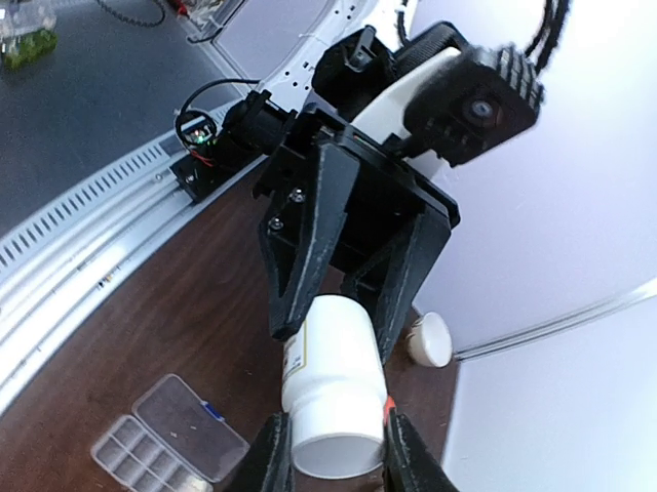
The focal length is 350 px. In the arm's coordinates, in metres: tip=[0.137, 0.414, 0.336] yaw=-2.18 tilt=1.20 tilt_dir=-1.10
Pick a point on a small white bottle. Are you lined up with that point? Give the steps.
Small white bottle: pixel (334, 381)
Where the gripper would land, going straight down: (338, 429)
Gap right in the picture ≈ -0.007 m
Gap up in the picture ≈ 0.013 m
Picture right, in the arm's axes = (cos(yaw), sin(yaw)) = (cos(-2.18), sin(-2.18)) = (-0.572, -0.820)
Picture up, in the arm's axes = (-sin(yaw), cos(yaw)) = (0.820, -0.572)
Move = gap right × picture right + gap up × picture up = -0.007 × (-0.572, -0.820) + 0.013 × (0.820, -0.572) = (0.015, -0.002) m
Target = tip + move = (0.137, 0.414) + (0.015, -0.002) = (0.152, 0.412) m
Length of the move = √(0.015² + (-0.002)²) = 0.015 m
Lined up (within 0.02 m)? 0.015 < 0.02, so yes
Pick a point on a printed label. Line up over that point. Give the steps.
Printed label: pixel (295, 345)
Where the gripper would land, going straight down: (338, 429)
Gap right in the picture ≈ -0.006 m
Gap up in the picture ≈ 0.028 m
Picture right, in the arm's axes = (cos(yaw), sin(yaw)) = (cos(-2.18), sin(-2.18)) = (-0.572, -0.820)
Picture up, in the arm's axes = (-sin(yaw), cos(yaw)) = (0.820, -0.572)
Move = gap right × picture right + gap up × picture up = -0.006 × (-0.572, -0.820) + 0.028 × (0.820, -0.572) = (0.026, -0.011) m
Target = tip + move = (0.137, 0.414) + (0.026, -0.011) = (0.163, 0.403) m
Length of the move = √(0.026² + (-0.011)²) = 0.028 m
Lined up before moving (within 0.02 m)? 0.028 ≥ 0.02, so no
